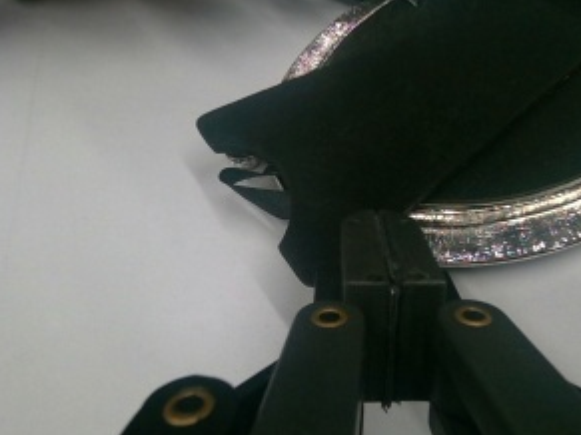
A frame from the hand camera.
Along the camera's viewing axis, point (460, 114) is 11.5cm out.
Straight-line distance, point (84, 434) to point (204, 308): 4.0cm.
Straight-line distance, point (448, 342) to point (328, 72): 10.2cm.
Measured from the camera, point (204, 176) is 14.7cm away.
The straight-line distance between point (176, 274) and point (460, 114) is 9.2cm.
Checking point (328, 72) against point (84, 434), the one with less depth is point (84, 434).
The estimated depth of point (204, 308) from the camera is 12.2cm.
